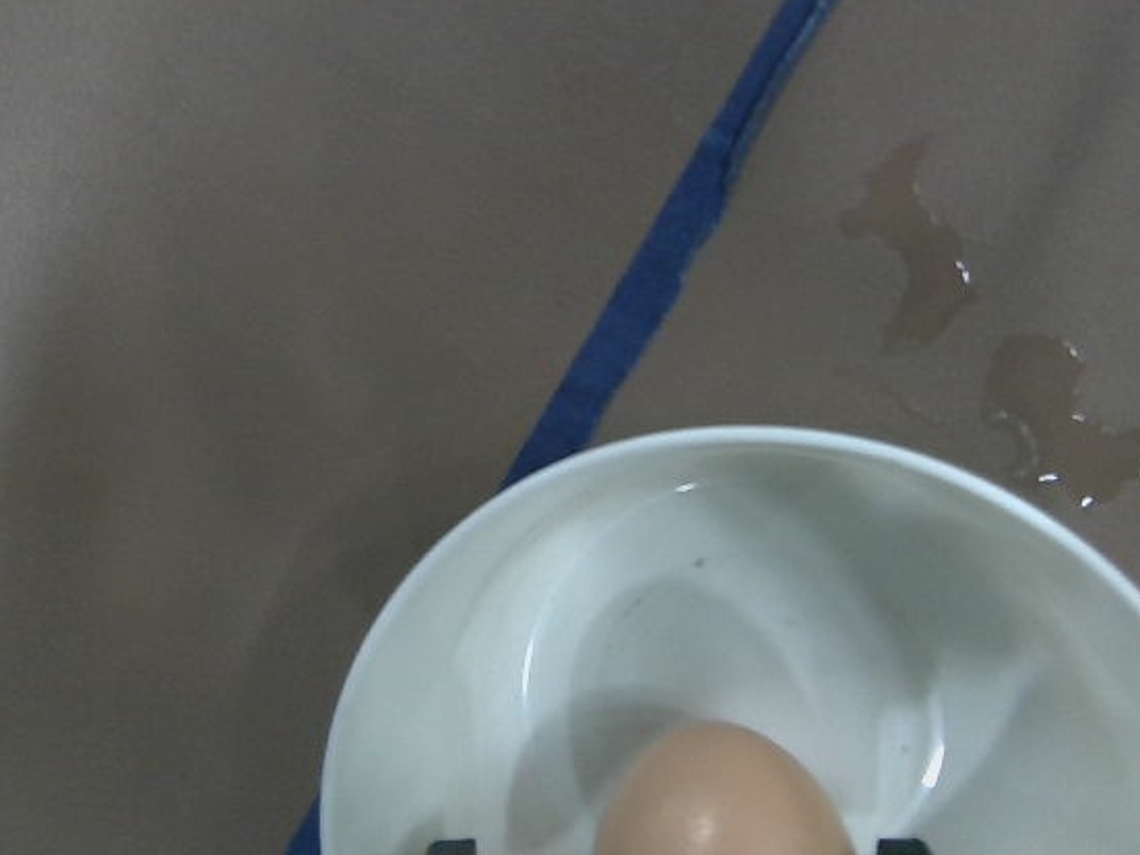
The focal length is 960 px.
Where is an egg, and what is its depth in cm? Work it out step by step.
Position in the image: (730, 796)
Edge pixels: (616, 788), (822, 788)
Span in pixels = 822 − 616 = 206 px
True span ≈ 3.5 cm
Distance = focal length × true span / span in pixels = 960 × 3.5 / 206 = 16.3 cm
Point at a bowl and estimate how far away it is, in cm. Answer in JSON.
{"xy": [568, 548], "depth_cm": 16.6}
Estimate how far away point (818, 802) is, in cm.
16.2
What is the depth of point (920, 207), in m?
0.155
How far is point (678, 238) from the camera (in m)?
0.163
